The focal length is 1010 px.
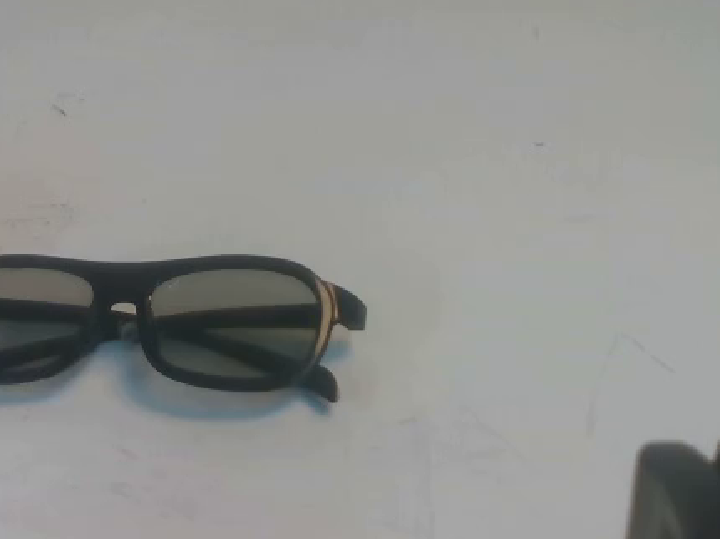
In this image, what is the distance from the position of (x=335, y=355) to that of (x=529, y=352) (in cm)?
6.3

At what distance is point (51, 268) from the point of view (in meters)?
0.344

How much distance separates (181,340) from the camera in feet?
1.068

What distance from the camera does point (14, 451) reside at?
1.026 feet

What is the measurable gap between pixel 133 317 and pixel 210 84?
0.578 feet

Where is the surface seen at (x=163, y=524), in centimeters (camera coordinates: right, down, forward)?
(-5.6, 7.3, 28.6)

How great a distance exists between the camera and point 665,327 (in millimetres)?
333

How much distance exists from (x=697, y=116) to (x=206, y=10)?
260 millimetres

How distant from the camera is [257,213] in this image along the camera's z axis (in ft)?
1.314

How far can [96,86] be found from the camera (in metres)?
0.492

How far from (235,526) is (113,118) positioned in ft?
0.803

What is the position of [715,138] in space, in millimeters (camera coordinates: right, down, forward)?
(141, -52, 416)

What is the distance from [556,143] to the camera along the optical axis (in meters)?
0.423

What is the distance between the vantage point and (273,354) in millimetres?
321

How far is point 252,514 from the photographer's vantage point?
287 mm

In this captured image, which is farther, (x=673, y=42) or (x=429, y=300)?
(x=673, y=42)

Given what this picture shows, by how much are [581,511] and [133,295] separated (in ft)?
0.516

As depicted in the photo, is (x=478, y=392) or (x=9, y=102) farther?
(x=9, y=102)

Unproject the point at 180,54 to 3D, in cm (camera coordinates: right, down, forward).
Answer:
(-8.9, -10.6, 51.1)

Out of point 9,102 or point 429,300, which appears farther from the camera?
point 9,102

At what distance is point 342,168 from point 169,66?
0.131m
